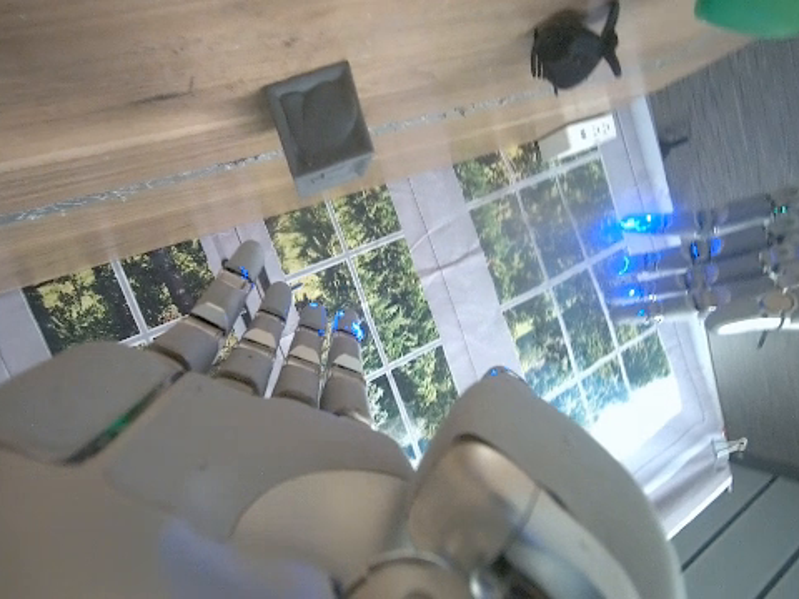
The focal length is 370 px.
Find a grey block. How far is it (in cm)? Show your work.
Location: (317, 113)
Opposite edges: (281, 143), (361, 116)
Size in the image = √((361 − 281)² + (143 − 116)²) = 84 px
Actual size ≈ 5.1 cm
Depth = focal length × actual size ÷ size in the image = 370 × 5.1 ÷ 84 = 22.5 cm
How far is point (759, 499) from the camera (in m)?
1.539
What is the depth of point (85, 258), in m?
0.449
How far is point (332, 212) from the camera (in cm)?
62.6
